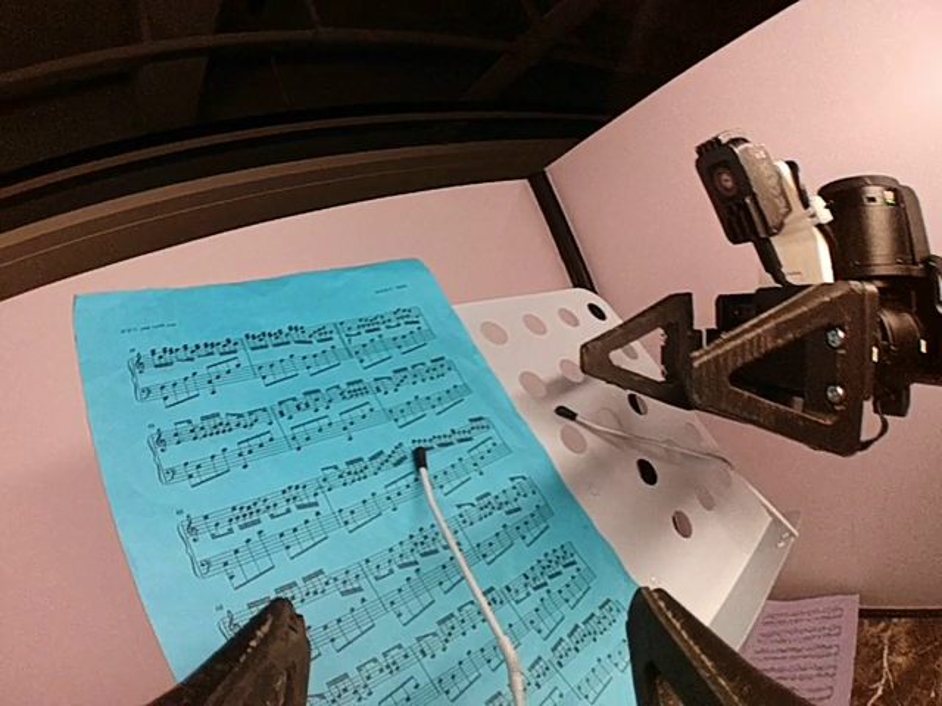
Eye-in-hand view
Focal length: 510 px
The left/right displacement of the blue page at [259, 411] relative to the tool tip is 9.3 cm to the left.
The blue page has a depth from the camera of 21.6 cm.
